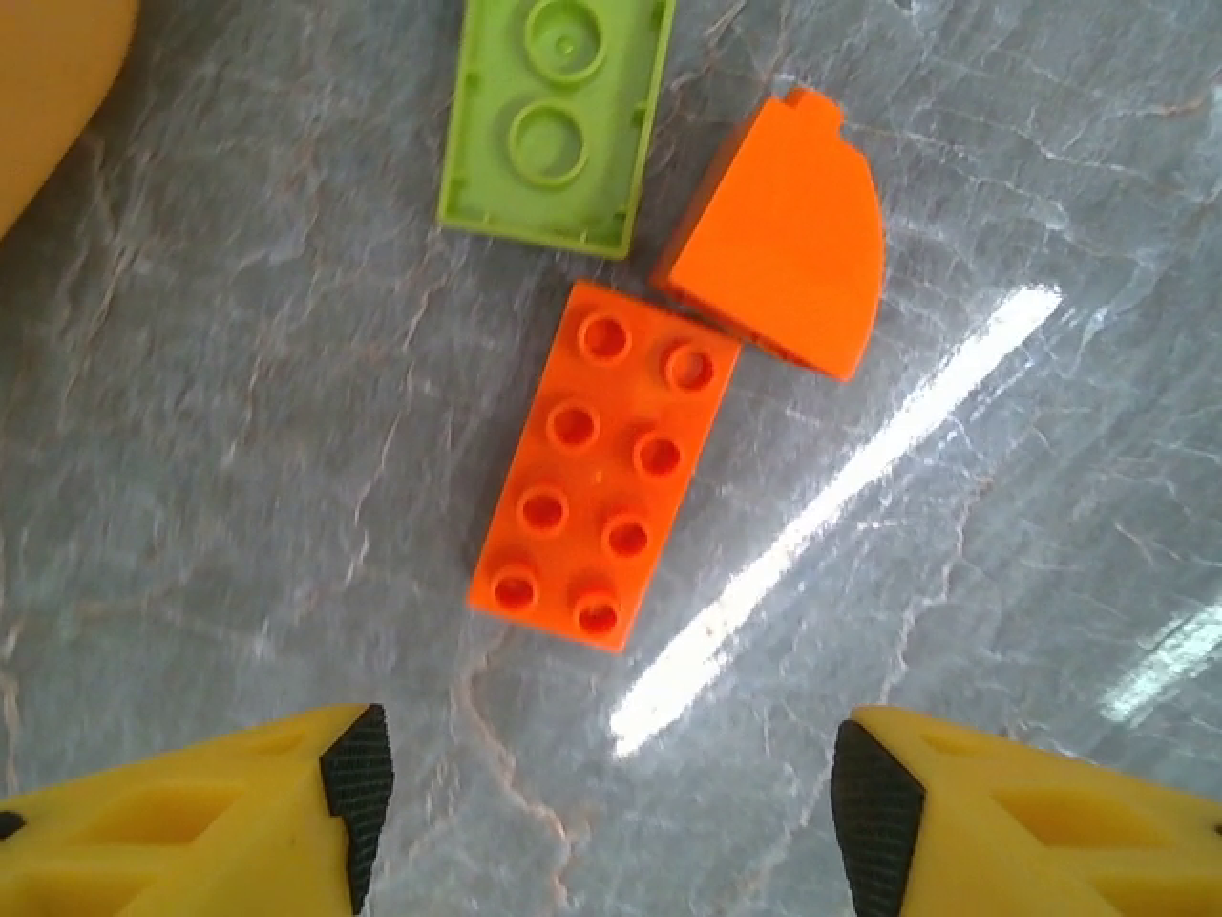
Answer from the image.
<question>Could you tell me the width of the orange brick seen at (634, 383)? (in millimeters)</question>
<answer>Roughly 31 millimeters.</answer>
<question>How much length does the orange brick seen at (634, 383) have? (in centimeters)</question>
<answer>Roughly 6.2 centimeters.</answer>
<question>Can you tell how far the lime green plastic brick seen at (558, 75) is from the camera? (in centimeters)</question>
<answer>Roughly 11.8 centimeters.</answer>
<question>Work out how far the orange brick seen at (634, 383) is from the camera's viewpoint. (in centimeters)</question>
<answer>Roughly 13.2 centimeters.</answer>
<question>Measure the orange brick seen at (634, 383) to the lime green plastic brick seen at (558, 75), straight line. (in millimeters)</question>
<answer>Roughly 51 millimeters.</answer>
